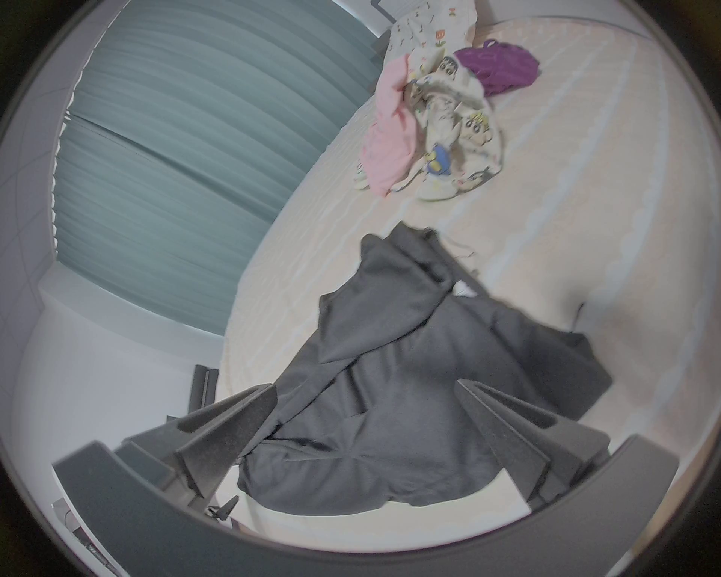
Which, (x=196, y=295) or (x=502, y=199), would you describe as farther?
(x=196, y=295)

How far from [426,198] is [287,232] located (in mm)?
634

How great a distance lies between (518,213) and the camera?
13.7 cm

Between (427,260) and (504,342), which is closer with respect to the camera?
(504,342)

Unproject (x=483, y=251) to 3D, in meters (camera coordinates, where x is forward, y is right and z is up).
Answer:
(0.152, 0.108, 0.032)

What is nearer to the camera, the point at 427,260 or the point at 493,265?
the point at 493,265

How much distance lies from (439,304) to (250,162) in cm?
160.2

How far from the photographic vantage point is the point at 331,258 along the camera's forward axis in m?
0.349

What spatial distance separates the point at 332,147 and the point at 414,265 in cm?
101.5

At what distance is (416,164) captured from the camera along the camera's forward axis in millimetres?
244

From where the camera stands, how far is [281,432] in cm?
25.5

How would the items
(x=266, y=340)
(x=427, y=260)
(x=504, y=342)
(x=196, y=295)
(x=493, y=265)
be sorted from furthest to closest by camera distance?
(x=196, y=295) > (x=266, y=340) > (x=427, y=260) > (x=493, y=265) > (x=504, y=342)

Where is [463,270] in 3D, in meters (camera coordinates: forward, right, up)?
(0.150, 0.086, 0.015)

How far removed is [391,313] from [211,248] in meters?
1.910

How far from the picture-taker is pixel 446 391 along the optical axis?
0.414 ft

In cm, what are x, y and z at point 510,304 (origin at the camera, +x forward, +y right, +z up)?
(12.2, 11.2, -1.2)

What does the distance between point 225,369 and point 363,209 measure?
855mm

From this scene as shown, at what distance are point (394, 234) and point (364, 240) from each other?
36 mm

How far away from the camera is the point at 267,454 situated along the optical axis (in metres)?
0.256

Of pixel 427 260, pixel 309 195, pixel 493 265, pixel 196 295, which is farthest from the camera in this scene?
pixel 196 295

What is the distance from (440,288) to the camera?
141 mm

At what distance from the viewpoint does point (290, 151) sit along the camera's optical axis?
1.182 meters

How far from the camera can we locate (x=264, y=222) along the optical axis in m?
1.479
